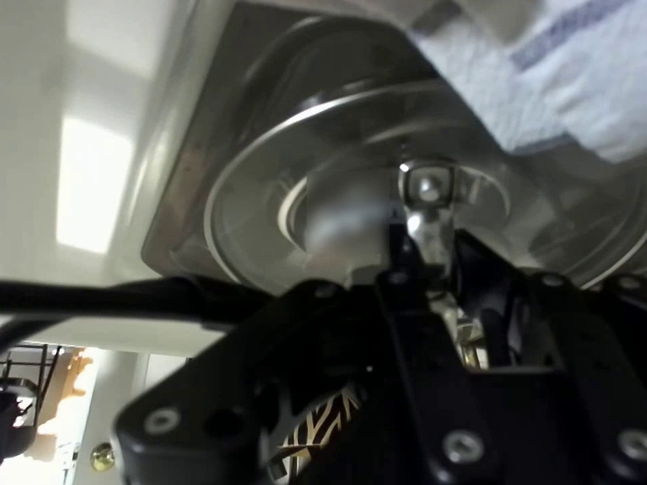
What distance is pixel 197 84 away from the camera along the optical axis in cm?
13.7

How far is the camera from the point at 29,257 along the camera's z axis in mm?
203

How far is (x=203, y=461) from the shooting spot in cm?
8.0

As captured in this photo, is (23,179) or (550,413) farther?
(23,179)

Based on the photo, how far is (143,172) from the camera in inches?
6.53

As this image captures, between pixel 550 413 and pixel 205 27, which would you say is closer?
pixel 550 413

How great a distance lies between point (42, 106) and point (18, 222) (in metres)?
0.062

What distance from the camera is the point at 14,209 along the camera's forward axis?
0.174 m

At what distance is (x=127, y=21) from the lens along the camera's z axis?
11.6cm

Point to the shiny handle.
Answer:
(428, 232)

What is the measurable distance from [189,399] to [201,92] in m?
0.086

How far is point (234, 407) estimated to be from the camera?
0.088 metres

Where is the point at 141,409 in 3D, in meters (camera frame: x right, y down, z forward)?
(-0.031, 0.029, 0.088)

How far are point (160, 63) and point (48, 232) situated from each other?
95mm

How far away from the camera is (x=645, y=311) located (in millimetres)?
113

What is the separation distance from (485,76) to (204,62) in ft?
0.232

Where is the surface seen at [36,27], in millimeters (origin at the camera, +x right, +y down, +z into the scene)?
(-64, -48, 116)
